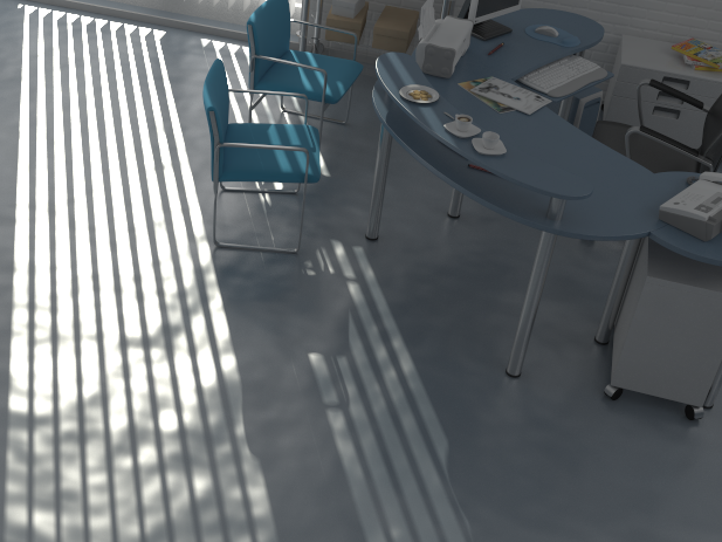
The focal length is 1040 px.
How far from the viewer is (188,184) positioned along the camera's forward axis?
5.13 metres

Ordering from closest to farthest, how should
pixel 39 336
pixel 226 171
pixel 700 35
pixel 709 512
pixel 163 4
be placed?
pixel 709 512 < pixel 39 336 < pixel 226 171 < pixel 700 35 < pixel 163 4

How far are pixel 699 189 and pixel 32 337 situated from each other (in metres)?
2.64

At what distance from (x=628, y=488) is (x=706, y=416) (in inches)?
22.8

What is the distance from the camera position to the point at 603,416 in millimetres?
4102

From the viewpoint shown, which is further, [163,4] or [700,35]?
[163,4]

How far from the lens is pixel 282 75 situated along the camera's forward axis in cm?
534

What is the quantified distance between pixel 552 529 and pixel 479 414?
1.88 ft

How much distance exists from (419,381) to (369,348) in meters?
0.26

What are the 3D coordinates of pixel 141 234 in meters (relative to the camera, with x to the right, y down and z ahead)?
(-1.01, -0.17, 4.74)

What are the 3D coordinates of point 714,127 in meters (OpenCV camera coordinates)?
(1.58, -0.65, 4.74)

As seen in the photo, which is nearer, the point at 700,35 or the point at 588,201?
the point at 588,201

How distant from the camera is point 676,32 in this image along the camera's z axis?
6033 mm

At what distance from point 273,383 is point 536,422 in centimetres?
102

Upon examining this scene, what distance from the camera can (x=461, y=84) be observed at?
462 centimetres

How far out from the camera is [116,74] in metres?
6.02

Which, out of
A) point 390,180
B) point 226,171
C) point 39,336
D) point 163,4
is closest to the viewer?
point 39,336

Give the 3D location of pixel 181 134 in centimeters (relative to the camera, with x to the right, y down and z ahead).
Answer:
(-96, -74, 554)

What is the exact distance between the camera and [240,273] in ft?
15.0

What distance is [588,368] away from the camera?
4328mm

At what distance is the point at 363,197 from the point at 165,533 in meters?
2.30

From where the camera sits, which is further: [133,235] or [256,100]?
[256,100]

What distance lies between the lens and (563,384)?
4227mm
